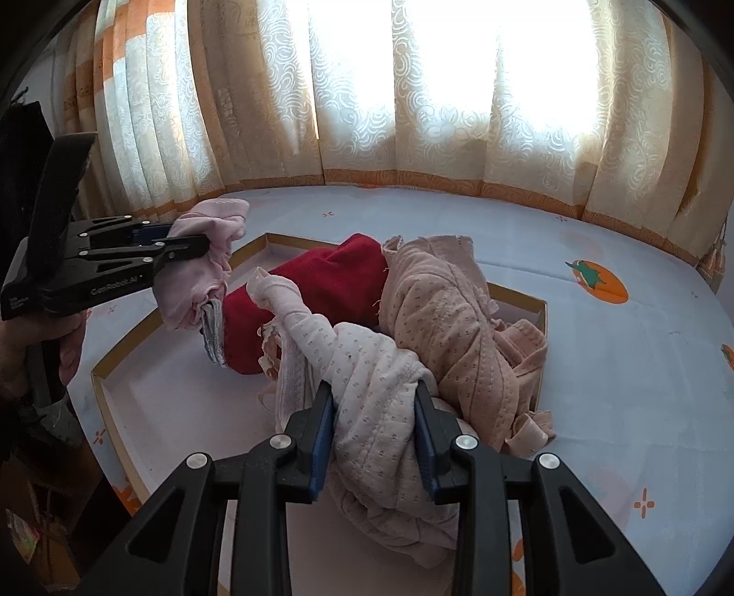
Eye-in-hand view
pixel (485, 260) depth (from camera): 27.6 cm
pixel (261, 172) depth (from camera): 55.8 cm
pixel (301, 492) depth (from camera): 6.2 cm
